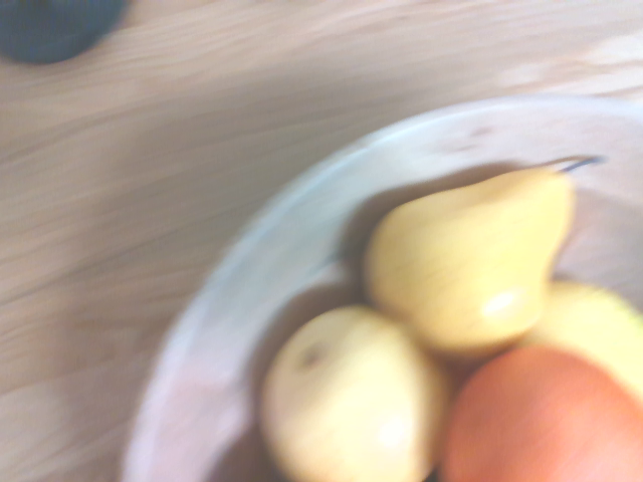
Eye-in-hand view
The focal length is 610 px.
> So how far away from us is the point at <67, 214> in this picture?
30.4 centimetres
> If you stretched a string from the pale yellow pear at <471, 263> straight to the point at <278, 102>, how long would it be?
13.9 centimetres
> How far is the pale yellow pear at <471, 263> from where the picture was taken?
22.0 centimetres
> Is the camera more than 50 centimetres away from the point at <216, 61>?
no
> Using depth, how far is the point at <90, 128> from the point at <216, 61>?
7.2 centimetres
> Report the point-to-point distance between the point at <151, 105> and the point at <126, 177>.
3.9 centimetres
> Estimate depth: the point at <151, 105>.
31.0 centimetres
